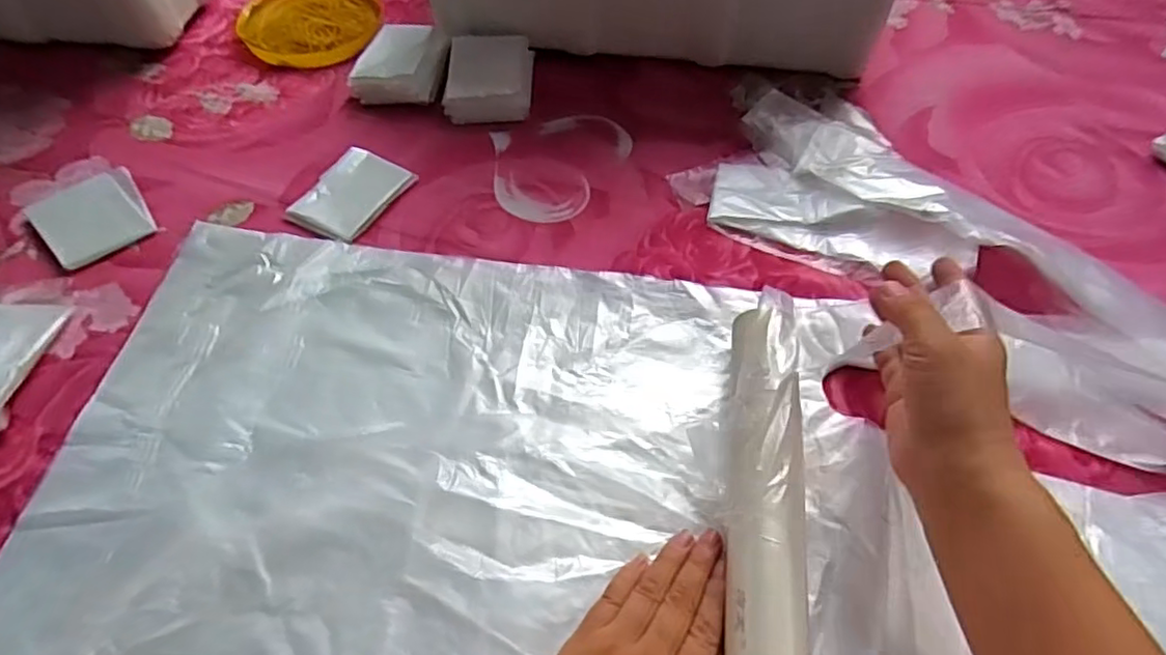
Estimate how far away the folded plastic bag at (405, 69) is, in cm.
58.2
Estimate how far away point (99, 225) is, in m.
0.498
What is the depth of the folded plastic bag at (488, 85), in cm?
57.7
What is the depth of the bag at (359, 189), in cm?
51.2
